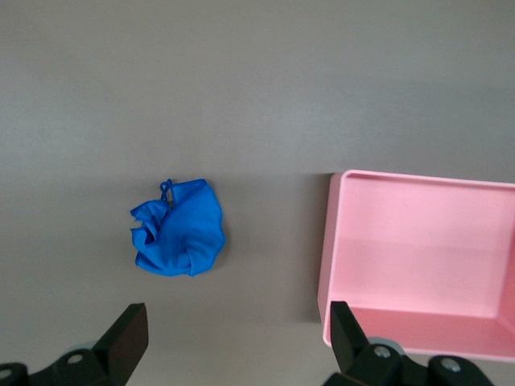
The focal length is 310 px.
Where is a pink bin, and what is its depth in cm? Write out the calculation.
Location: (419, 255)
Edge pixels: (414, 352), (429, 178)
Apparent span = √((429 - 414)² + (352 - 178)²) = 175 px
True span ≈ 26.2 cm
Distance from the camera = focal length · true span / apparent span = 310 · 26.2 / 175 = 46.4 cm
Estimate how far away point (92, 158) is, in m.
0.497
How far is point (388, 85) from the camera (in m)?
0.474
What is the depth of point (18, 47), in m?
0.474
